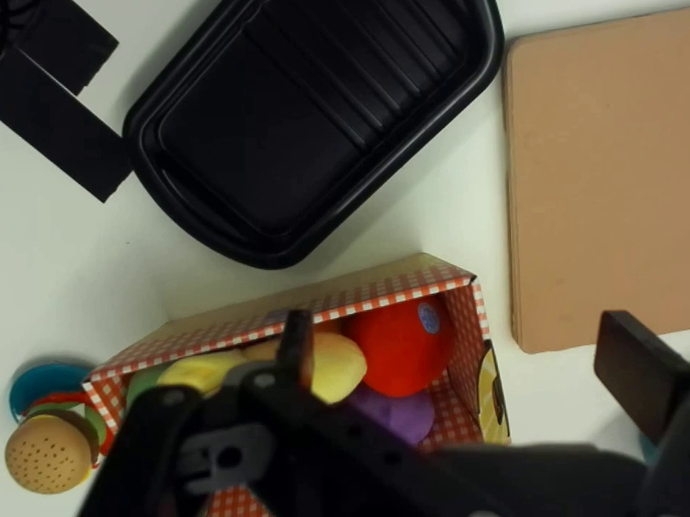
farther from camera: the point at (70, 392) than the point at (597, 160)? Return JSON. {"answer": true}
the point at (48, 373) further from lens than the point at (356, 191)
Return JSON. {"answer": true}
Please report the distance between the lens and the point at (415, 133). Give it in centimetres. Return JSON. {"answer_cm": 36}
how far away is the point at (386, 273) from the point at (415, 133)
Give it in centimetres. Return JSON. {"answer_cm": 10}
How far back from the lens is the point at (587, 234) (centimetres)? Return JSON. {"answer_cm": 40}
